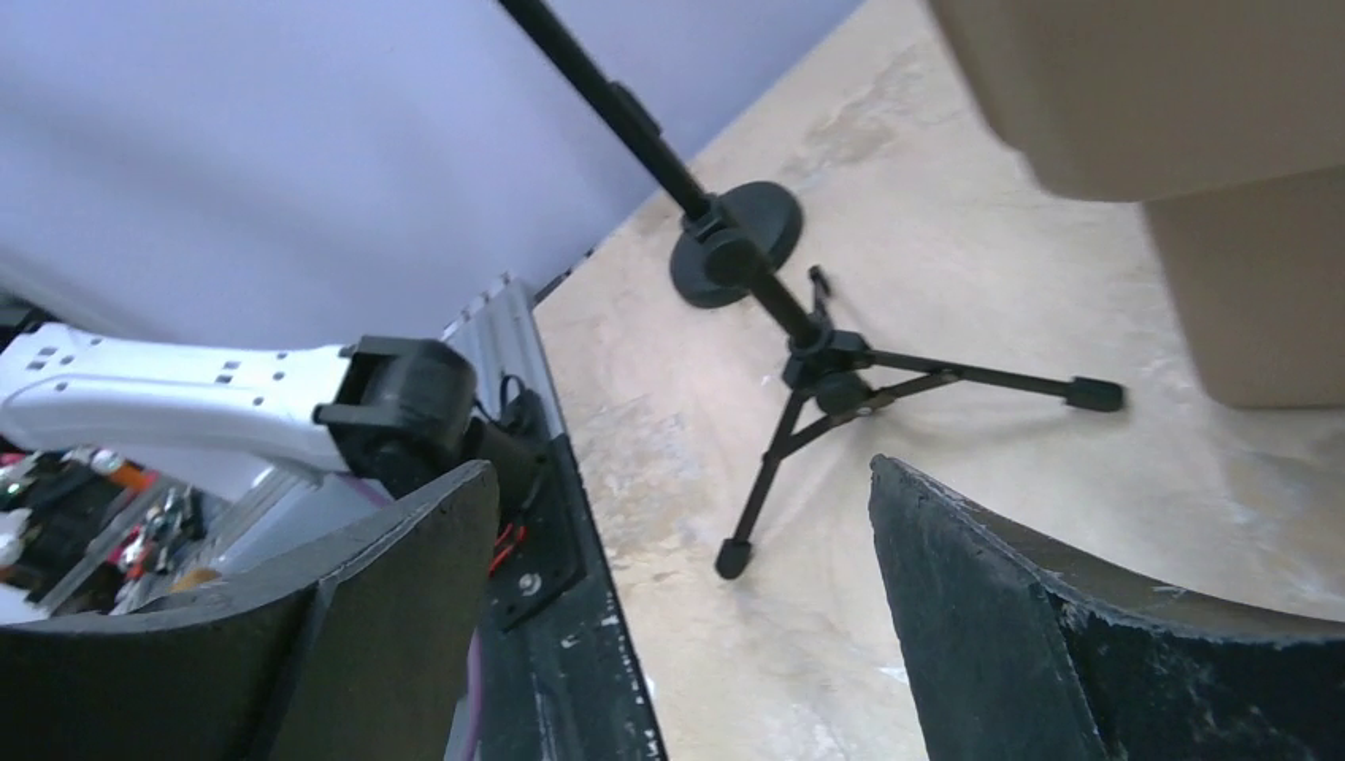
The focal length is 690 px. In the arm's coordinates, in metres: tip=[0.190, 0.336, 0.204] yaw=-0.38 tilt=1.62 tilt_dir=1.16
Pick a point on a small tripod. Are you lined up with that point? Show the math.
Small tripod: at (828, 352)
Where the gripper would land if lowered straight down: (973, 756)
Error right in the image ≈ 0.007 m, after correcting for the viewing angle (in raw pixels, the point is left of the landing spot)
Error up in the image ≈ 0.147 m
Image right, in the arm's axes = (cos(yaw), sin(yaw)) = (cos(-0.38), sin(-0.38)) = (0.929, -0.371)
Image up, in the arm's axes = (-sin(yaw), cos(yaw)) = (0.371, 0.929)
Move = error right · image right + error up · image up = 0.007 · (0.929, -0.371) + 0.147 · (0.371, 0.929) = (0.061, 0.134) m
Target = tip + move = (0.190, 0.336) + (0.061, 0.134) = (0.251, 0.470) m
Distance to move = √(0.061² + 0.134²) = 0.147 m
Lined up (within 0.02 m)? 0.147 ≥ 0.02, so no
